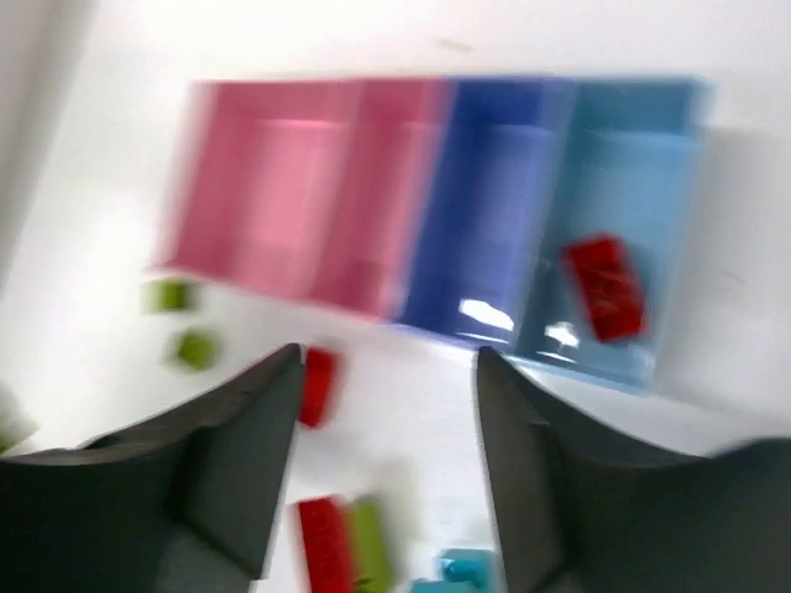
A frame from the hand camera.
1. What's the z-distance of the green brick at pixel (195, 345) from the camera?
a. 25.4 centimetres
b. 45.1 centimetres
b. 45.1 centimetres
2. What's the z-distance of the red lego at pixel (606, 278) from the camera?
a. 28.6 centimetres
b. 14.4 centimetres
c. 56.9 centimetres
a. 28.6 centimetres
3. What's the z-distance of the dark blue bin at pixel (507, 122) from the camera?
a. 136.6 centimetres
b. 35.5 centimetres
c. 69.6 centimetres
b. 35.5 centimetres
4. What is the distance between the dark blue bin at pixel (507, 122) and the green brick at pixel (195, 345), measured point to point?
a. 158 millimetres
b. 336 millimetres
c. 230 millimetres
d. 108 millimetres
b. 336 millimetres
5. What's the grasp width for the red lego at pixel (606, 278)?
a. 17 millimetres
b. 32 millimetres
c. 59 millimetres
b. 32 millimetres
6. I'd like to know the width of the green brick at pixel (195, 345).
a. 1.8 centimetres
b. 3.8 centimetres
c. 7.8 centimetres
b. 3.8 centimetres
